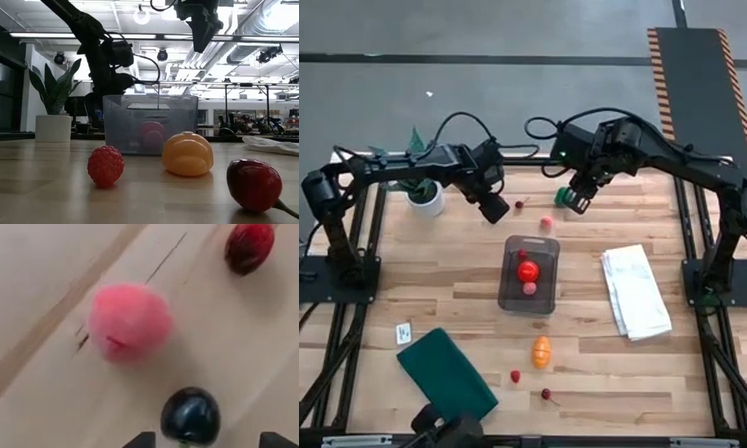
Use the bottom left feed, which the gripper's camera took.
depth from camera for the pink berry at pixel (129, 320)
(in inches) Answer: 5.4in
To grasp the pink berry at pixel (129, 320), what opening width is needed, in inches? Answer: 1.3in
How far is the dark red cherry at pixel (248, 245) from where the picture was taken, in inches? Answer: 6.0in
